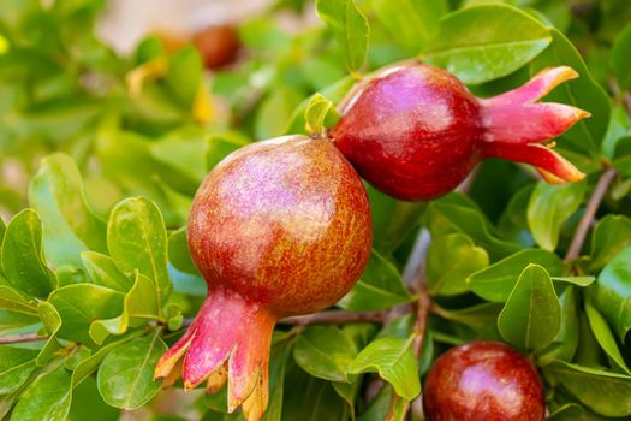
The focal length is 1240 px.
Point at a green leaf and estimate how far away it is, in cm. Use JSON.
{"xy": [576, 95], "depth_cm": 40.3}
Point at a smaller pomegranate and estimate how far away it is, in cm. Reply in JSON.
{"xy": [448, 130], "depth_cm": 35.7}
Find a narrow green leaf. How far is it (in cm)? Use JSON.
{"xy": [487, 42], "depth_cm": 40.7}
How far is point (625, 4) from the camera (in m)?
0.501
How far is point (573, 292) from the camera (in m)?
0.381
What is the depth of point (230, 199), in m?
0.338
